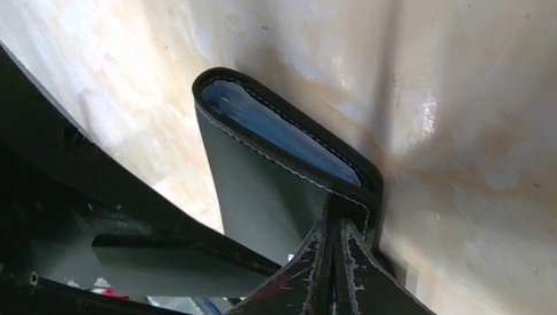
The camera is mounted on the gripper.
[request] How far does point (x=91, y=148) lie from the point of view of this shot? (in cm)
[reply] Roughly 13.6cm from the viewpoint.
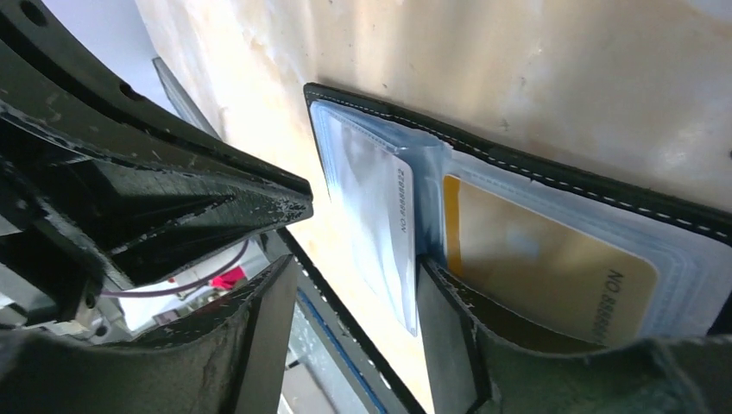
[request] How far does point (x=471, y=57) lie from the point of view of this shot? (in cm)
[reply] Roughly 9.1cm from the viewpoint.
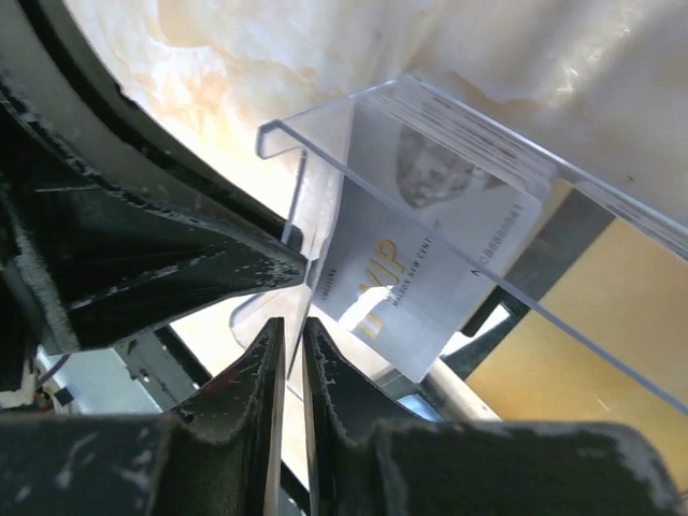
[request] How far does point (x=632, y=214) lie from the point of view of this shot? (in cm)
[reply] Roughly 13.1cm from the viewpoint.
